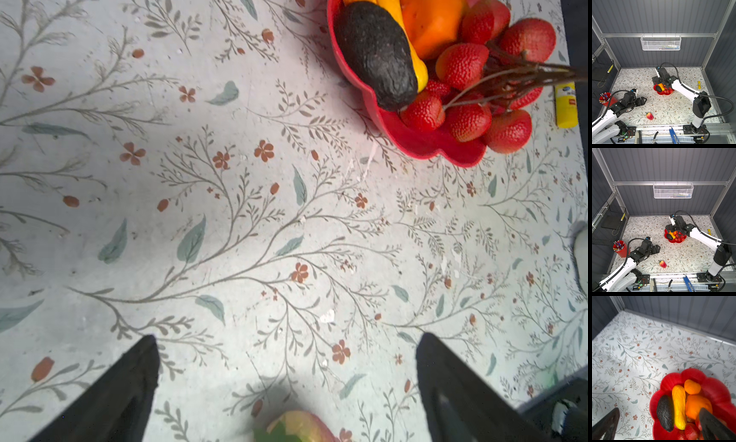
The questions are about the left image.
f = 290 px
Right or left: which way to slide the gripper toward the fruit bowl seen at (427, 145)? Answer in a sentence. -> I'd say right.
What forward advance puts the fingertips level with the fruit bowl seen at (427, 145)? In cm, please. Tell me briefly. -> 18.4 cm in the pointing direction.
